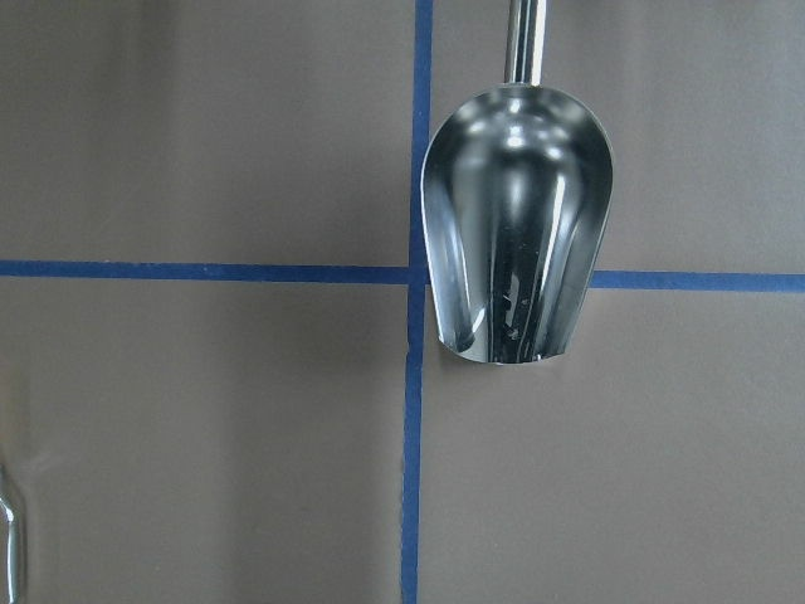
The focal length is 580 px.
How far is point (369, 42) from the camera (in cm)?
34.7
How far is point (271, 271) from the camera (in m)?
0.351
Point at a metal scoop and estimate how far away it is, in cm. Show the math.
Location: (518, 227)
Endpoints: (420, 182), (611, 182)
Apparent size = 611 - 420 = 191 px
Real size ~ 10.2 cm
Distance = focal length * real size / apparent size = 580 * 10.2 / 191 = 31.0 cm
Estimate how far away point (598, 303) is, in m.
0.339
